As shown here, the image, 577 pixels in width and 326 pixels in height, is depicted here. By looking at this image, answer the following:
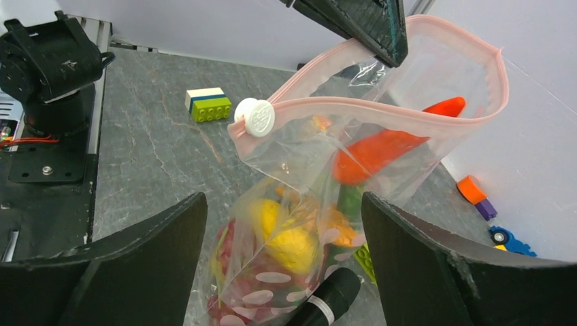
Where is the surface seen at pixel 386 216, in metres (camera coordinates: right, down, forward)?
(0.038, 0.020, 0.113)

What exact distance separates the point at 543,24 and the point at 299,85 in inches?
26.41

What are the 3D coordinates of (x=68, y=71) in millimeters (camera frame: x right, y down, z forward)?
(-234, -99, 312)

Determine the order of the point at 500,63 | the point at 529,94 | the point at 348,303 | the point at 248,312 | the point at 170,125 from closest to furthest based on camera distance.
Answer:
1. the point at 500,63
2. the point at 248,312
3. the point at 348,303
4. the point at 170,125
5. the point at 529,94

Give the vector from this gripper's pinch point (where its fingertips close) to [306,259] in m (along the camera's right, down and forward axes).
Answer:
(0.018, 0.064, 0.098)

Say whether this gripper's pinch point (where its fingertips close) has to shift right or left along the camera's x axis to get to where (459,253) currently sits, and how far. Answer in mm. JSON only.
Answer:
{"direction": "right", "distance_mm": 44}

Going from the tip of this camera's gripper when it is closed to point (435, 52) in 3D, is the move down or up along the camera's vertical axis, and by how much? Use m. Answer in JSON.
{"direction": "up", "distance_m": 0.100}

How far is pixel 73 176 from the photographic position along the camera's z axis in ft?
1.172

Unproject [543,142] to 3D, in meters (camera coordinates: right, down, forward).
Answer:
(0.489, -0.042, 0.556)

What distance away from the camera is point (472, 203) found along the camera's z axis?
0.635 metres

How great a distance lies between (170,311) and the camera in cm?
10.3

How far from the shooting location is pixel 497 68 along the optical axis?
20.5 centimetres

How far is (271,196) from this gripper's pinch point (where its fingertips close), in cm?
10.4

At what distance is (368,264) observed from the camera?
0.423m

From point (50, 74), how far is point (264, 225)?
27.0 cm

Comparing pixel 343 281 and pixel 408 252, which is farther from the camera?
pixel 343 281

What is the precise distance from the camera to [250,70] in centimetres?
67.3

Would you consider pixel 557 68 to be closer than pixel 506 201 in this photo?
Yes

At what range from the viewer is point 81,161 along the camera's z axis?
373mm

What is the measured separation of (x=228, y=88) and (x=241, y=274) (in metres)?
0.433

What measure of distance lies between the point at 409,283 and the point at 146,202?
360 millimetres

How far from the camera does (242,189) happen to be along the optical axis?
0.445 m

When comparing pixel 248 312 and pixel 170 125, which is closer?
pixel 248 312

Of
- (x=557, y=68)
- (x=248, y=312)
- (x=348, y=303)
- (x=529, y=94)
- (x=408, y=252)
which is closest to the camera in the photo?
(x=408, y=252)

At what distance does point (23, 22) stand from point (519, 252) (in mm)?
812

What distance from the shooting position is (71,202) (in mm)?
343

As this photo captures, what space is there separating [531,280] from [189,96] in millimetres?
510
